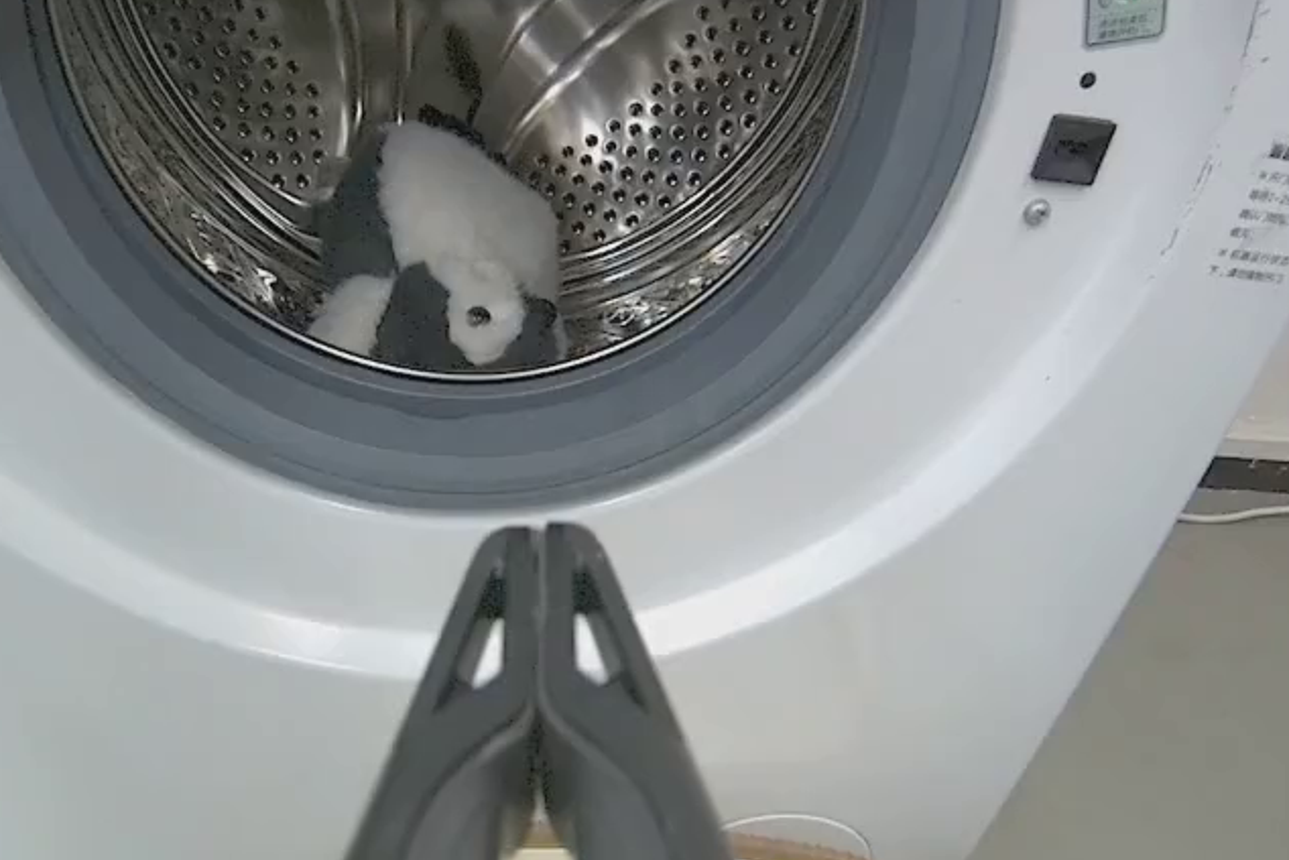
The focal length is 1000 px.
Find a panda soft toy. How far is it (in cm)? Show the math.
Position in the image: (440, 247)
Endpoints: (322, 239), (558, 239)
Size in pixels = 558 − 322 = 236 px
Actual size ≈ 14.0 cm
Depth = focal length × actual size / size in pixels = 1000 × 14.0 / 236 = 59.3 cm
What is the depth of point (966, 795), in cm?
50.2
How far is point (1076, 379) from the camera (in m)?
0.358
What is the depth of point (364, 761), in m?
0.470
